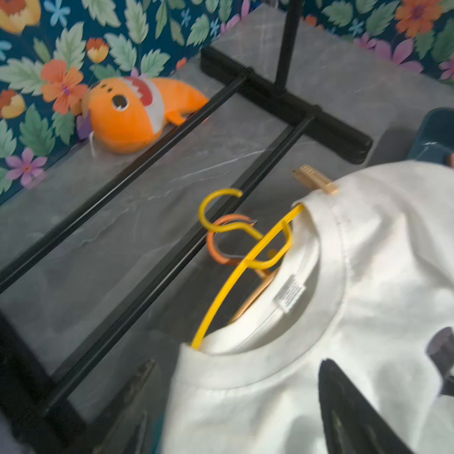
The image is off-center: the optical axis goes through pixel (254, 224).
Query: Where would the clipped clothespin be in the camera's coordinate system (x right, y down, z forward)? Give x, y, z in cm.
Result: (7.9, -5.7, 30.0)
